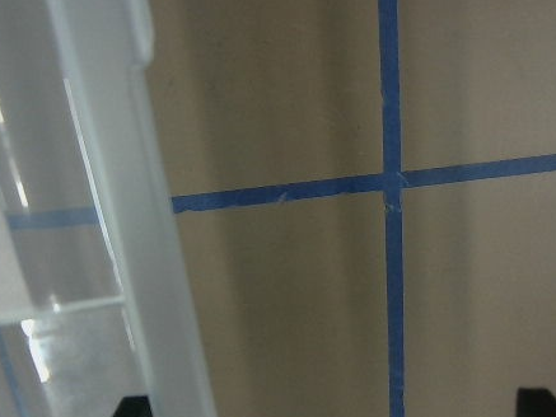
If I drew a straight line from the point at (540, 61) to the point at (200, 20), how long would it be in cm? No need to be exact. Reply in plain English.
It's about 18 cm.
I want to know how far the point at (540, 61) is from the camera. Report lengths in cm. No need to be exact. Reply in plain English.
Maybe 31 cm.
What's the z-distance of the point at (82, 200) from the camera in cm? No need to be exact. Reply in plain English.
That's 32 cm.
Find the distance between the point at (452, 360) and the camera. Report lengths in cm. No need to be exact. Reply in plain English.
Around 38 cm.
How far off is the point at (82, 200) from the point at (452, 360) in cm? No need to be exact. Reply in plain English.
Looks like 25 cm.
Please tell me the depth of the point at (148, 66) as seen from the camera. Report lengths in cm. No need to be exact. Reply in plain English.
About 30 cm.
